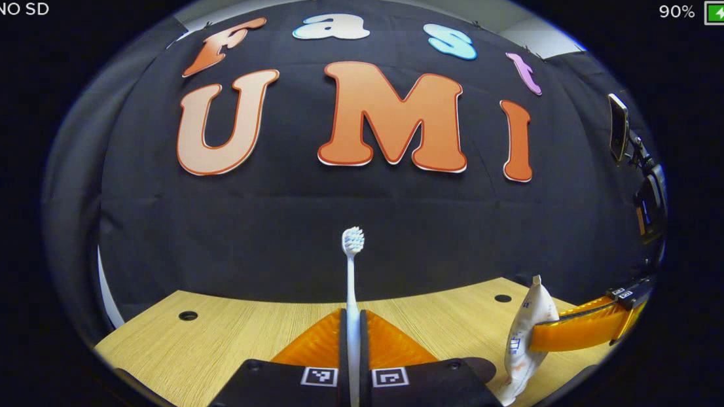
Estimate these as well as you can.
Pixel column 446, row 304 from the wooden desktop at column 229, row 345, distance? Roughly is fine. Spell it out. fifty-five centimetres
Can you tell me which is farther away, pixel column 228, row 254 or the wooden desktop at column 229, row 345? pixel column 228, row 254
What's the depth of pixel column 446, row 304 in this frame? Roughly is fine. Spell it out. forty-eight centimetres
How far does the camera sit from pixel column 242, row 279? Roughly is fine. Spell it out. forty-six centimetres
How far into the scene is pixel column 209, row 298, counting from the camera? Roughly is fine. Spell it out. forty-three centimetres
